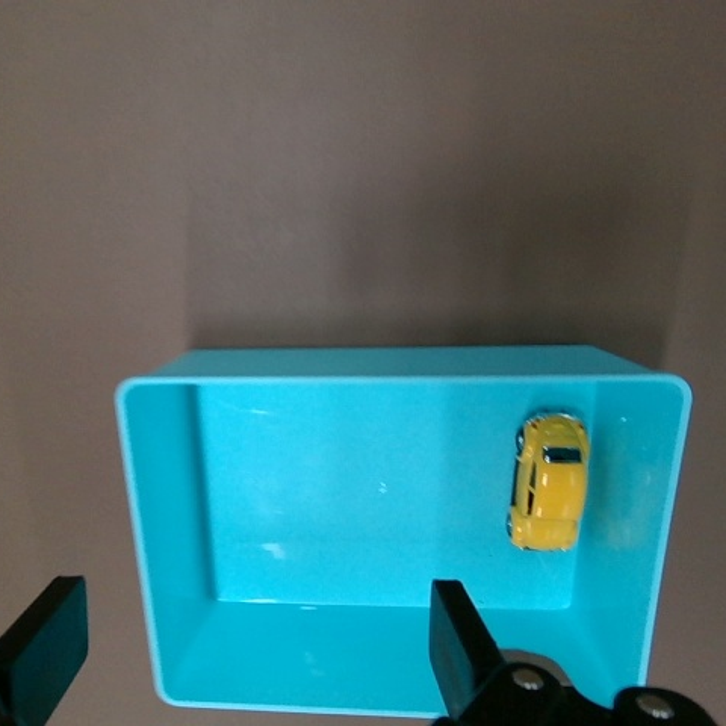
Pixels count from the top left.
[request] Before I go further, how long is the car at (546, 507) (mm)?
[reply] 98 mm end to end.
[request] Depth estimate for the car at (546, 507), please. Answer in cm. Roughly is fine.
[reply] It's 40 cm away.
